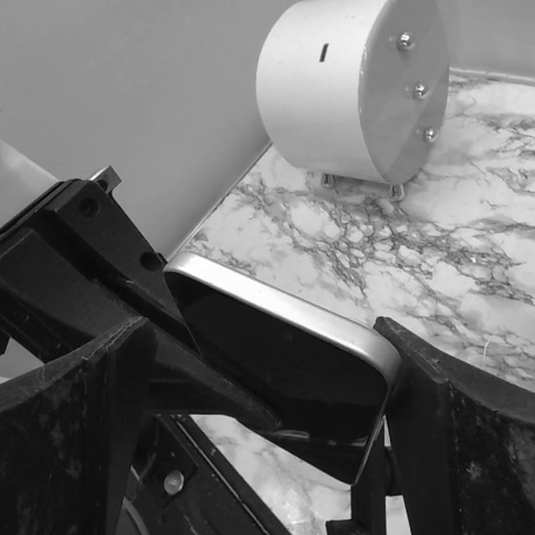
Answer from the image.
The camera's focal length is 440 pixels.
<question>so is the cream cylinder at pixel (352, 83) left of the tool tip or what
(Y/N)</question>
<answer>N</answer>
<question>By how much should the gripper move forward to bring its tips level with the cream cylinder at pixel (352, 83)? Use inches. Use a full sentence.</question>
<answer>Projected onto the approach axis, the distance from the fingertips to the cream cylinder at pixel (352, 83) comes to 16 in.</answer>
